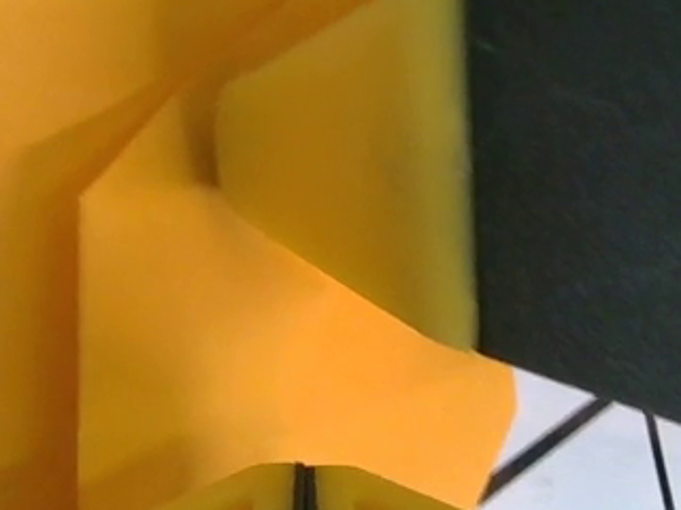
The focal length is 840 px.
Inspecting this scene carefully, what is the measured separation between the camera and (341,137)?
8.3 centimetres

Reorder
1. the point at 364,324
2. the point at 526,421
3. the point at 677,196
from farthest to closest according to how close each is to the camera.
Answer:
the point at 526,421 > the point at 364,324 > the point at 677,196

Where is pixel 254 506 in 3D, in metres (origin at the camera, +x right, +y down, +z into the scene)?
(-0.008, 0.024, 0.082)

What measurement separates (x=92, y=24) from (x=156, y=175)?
0.02 m

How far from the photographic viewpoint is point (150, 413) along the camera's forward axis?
0.11m

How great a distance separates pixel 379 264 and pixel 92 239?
4.0 cm

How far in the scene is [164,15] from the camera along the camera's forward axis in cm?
11.3

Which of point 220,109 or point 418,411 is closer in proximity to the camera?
point 220,109

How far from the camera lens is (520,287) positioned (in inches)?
3.01

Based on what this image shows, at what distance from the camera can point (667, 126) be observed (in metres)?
0.07

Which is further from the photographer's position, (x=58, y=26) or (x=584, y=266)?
(x=58, y=26)

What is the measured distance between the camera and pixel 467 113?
0.243 feet

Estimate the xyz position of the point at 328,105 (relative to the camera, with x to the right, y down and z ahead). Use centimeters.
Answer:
(-0.1, -1.5, 8.3)

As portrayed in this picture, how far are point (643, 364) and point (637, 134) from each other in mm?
20

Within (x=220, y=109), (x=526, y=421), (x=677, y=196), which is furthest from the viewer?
(x=526, y=421)

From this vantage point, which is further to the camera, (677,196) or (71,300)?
(71,300)

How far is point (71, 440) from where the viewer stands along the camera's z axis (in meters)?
0.10

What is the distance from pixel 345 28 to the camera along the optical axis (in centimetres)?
8.0

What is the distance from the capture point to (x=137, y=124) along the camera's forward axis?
110mm

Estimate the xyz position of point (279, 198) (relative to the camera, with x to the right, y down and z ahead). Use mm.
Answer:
(-7, -6, 93)

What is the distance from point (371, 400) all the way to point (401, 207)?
62mm
